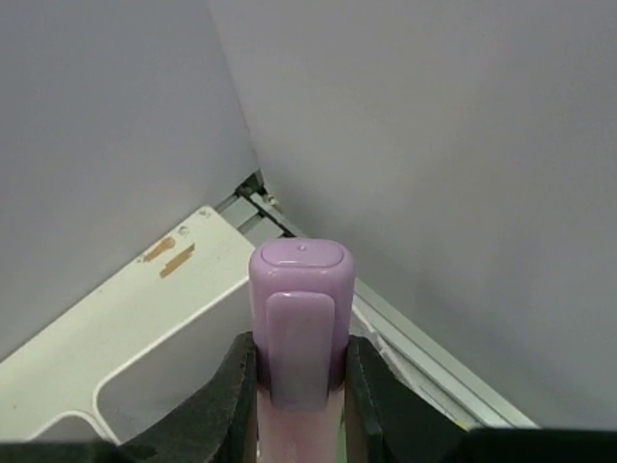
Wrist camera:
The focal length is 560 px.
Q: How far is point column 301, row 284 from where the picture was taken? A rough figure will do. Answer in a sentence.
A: In this image, the depth of point column 301, row 284 is roughly 0.13 m.
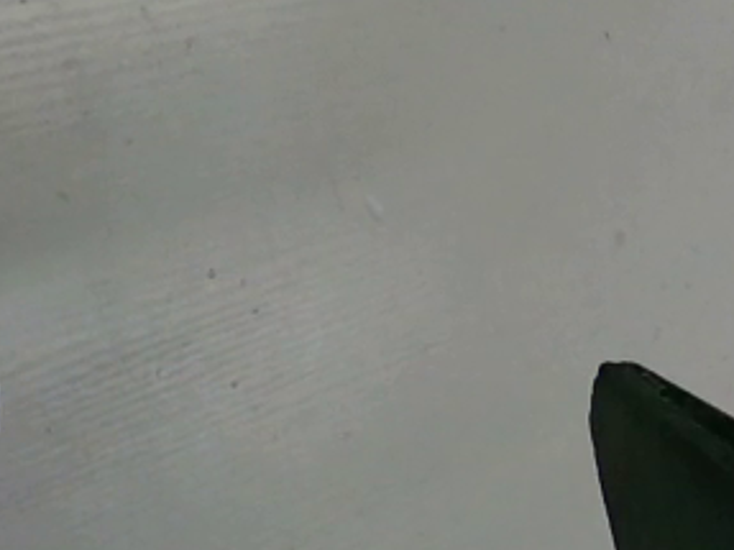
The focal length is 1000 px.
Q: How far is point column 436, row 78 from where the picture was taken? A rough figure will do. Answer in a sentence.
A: In this image, the depth of point column 436, row 78 is roughly 0.28 m.
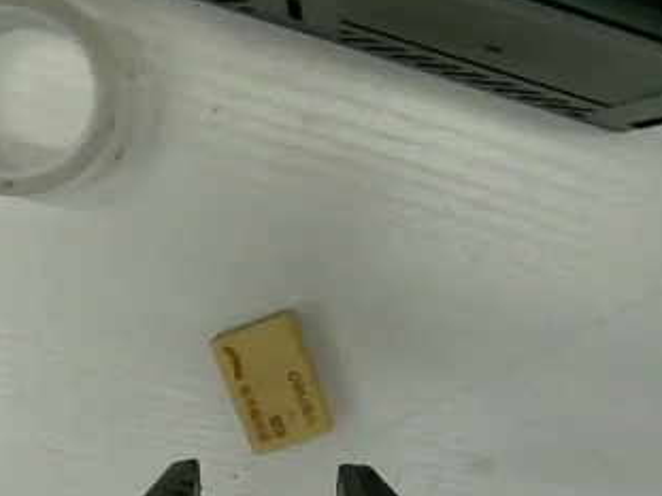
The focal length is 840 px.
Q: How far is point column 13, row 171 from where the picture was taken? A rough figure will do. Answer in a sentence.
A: In this image, the depth of point column 13, row 171 is roughly 0.20 m.
